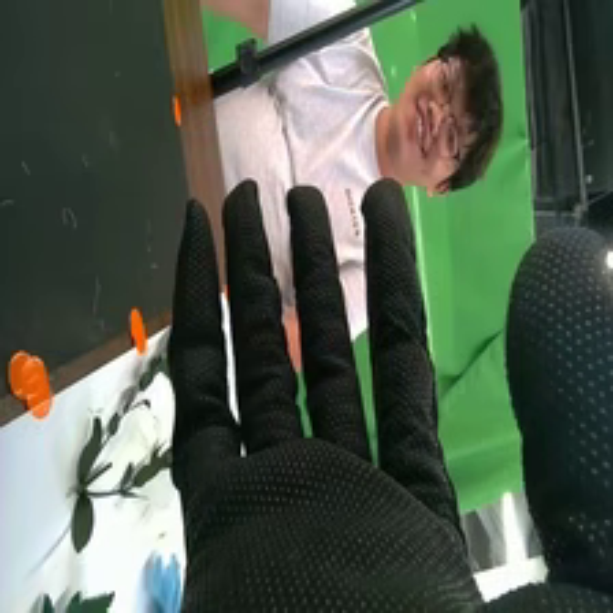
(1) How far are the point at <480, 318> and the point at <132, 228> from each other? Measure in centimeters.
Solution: ~146.5 centimeters
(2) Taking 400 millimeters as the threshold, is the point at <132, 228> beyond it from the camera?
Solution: no
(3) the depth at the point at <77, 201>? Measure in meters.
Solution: ~0.191 meters
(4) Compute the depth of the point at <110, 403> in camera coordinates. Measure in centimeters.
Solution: ~19.8 centimeters
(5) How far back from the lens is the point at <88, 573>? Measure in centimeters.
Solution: ~16.8 centimeters
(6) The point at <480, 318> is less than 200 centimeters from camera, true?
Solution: yes
